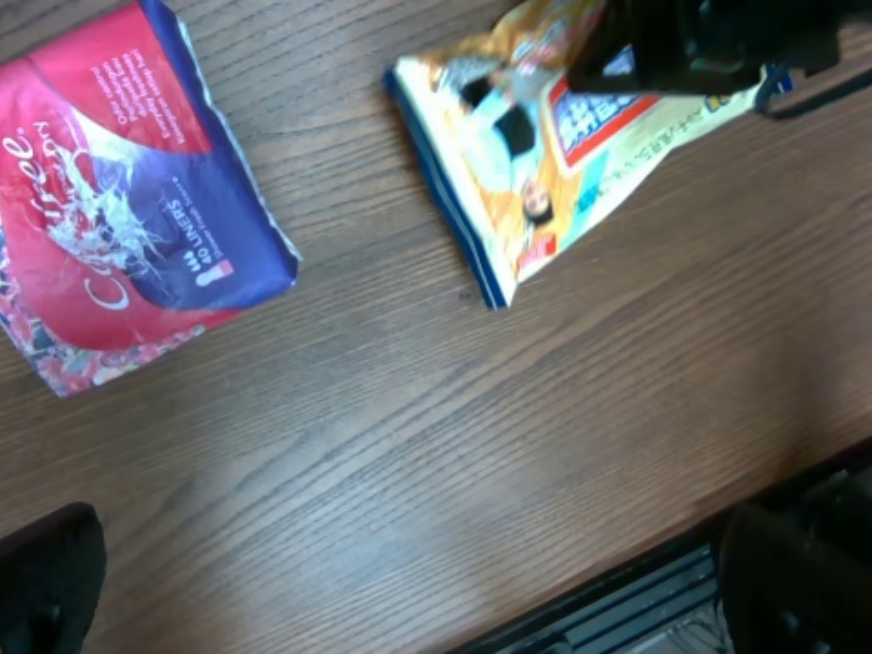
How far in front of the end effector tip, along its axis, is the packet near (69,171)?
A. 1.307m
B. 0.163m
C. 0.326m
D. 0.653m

B

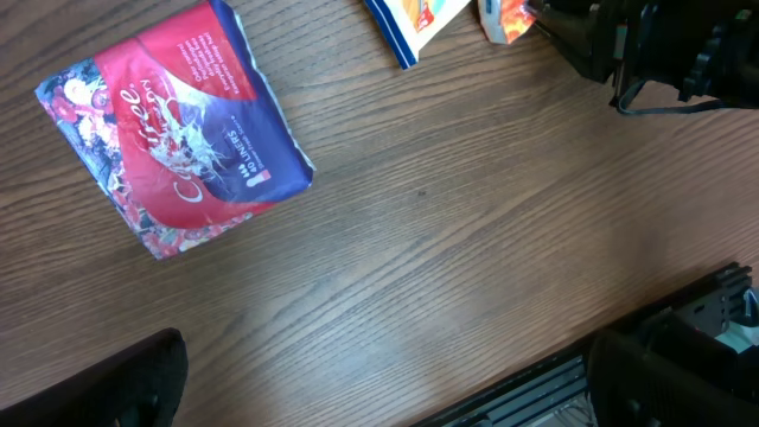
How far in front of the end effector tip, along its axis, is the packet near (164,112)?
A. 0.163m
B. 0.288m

A

